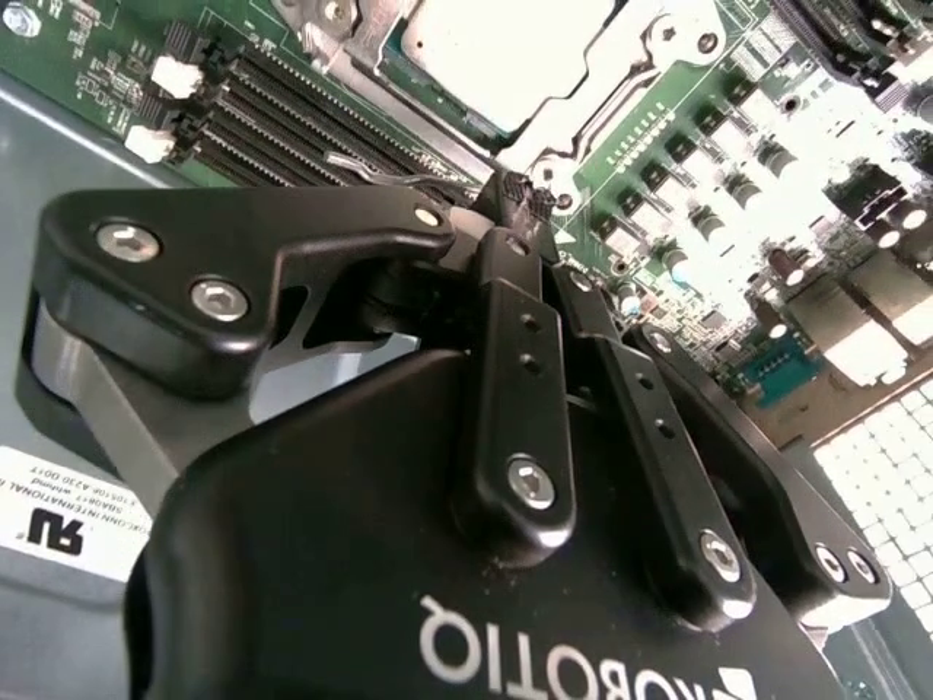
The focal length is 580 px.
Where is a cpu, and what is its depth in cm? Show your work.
Location: (497, 51)
Endpoints: (417, 65), (585, 65)
Apparent span = 585 - 417 = 168 px
True span: about 4.3 cm
Depth = focal length * true span / apparent span = 580 * 4.3 / 168 = 14.8 cm
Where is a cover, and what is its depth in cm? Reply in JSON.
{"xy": [621, 72], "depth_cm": 15.1}
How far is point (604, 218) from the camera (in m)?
0.183
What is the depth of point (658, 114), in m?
0.163
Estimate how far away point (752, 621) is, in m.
0.080
